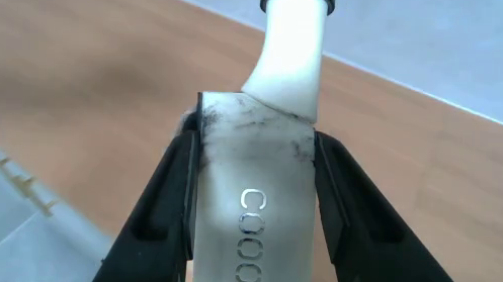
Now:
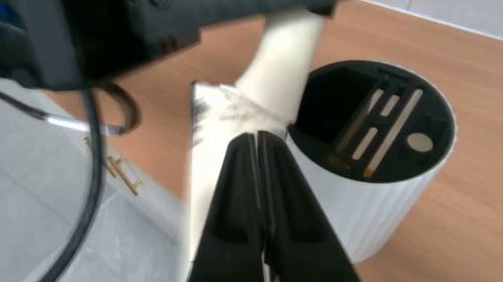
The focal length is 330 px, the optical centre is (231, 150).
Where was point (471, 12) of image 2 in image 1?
[364, 54]
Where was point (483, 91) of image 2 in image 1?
[372, 122]
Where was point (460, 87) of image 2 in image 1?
[355, 118]
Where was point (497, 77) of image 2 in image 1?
[384, 111]
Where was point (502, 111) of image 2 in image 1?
[386, 140]
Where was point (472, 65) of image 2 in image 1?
[365, 99]
